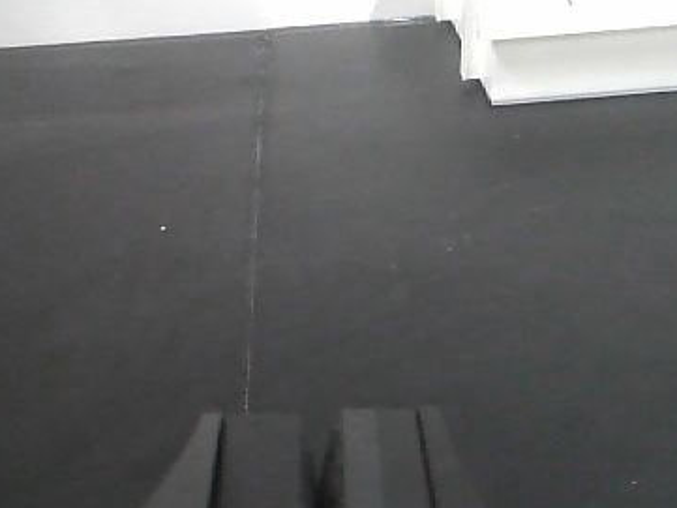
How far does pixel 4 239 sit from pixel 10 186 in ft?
0.22

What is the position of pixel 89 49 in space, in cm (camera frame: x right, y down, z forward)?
(-20.8, -17.1, 76.7)

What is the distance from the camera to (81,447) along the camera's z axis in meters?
0.35

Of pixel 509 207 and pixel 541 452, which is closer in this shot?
pixel 541 452

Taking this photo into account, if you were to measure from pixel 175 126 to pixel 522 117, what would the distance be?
228 mm

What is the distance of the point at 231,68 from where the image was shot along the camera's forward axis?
709mm

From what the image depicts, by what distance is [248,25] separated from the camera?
791 mm

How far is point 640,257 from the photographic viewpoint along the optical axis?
445 millimetres

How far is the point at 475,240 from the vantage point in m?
0.47

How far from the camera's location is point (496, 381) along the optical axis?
371 mm

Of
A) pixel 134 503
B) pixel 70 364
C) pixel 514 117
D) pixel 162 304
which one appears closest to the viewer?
pixel 134 503

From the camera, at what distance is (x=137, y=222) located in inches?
19.86

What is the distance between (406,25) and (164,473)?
527 mm

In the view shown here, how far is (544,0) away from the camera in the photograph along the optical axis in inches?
25.19

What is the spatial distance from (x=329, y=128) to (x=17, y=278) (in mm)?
228

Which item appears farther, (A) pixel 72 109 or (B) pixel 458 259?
(A) pixel 72 109

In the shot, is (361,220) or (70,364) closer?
(70,364)

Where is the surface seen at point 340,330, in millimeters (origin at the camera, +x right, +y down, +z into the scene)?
(1, 34, 407)

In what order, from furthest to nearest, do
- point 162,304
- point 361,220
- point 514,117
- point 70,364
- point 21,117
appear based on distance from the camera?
point 21,117 > point 514,117 > point 361,220 > point 162,304 > point 70,364

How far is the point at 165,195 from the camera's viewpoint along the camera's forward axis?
1.740 feet

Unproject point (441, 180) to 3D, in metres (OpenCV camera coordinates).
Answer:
(0.058, -0.042, 0.527)

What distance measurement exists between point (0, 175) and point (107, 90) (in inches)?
5.51

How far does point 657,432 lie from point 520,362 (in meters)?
0.06
